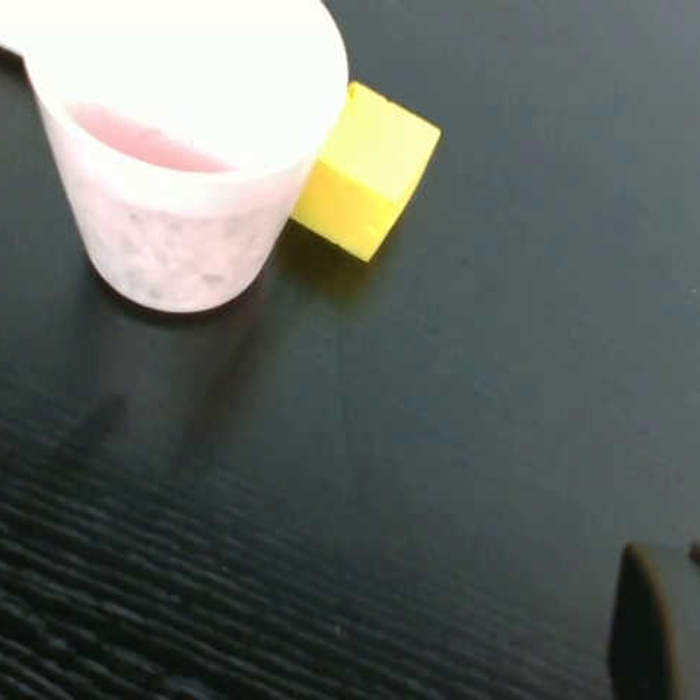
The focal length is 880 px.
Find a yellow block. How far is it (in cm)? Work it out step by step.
Pixel: (366, 171)
Endpoints: (330, 241), (397, 106)
Size in pixels = √((397 − 330)² + (241 − 106)²) = 151 px
Real size ≈ 5.3 cm
Distance = focal length × real size / size in pixels = 880 × 5.3 / 151 = 30.9 cm
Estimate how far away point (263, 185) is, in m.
0.227
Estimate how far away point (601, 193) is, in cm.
36.0
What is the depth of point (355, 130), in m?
0.301
